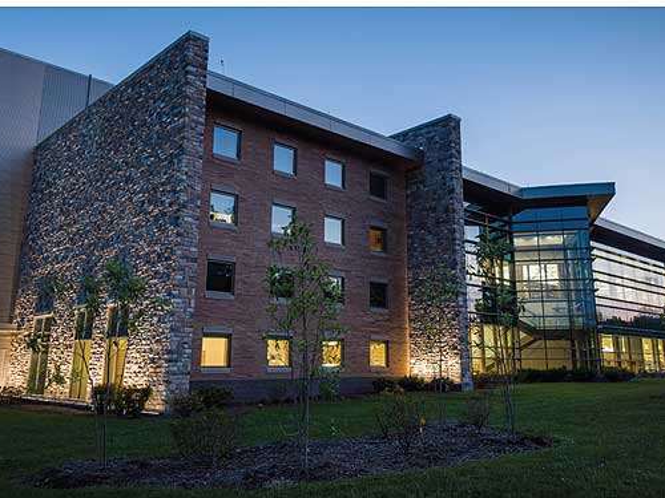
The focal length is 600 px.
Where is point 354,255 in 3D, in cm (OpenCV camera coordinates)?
(98, 29, 2644)

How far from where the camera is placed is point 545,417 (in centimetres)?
1433

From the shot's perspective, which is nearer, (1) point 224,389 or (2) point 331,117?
(1) point 224,389

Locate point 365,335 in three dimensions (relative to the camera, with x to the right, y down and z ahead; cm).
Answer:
(142, 377, 2596)

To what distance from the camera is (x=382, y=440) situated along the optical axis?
37.1ft

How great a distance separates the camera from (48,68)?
31.5 metres

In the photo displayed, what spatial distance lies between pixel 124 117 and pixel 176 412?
40.1 ft

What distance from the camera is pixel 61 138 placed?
93.6ft

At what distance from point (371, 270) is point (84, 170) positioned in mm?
13231

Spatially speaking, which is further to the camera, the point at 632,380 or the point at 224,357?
the point at 632,380

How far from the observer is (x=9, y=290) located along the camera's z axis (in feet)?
96.3

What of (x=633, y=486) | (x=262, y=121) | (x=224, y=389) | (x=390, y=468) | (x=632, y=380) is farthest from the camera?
(x=632, y=380)

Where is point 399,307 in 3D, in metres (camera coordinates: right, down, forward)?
(3.12, 2.71, 27.59)

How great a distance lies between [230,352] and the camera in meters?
21.9

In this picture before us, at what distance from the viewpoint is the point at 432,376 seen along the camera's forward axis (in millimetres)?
25968

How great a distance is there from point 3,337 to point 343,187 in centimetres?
1786

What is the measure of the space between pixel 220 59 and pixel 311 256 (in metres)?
19.5

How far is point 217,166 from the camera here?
74.8 ft

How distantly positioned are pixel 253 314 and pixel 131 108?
935 centimetres

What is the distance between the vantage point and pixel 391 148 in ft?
90.6

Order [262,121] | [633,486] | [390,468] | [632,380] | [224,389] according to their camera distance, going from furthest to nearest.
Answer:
1. [632,380]
2. [262,121]
3. [224,389]
4. [390,468]
5. [633,486]

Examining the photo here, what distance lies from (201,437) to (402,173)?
22114 mm

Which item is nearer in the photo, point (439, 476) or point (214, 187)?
point (439, 476)
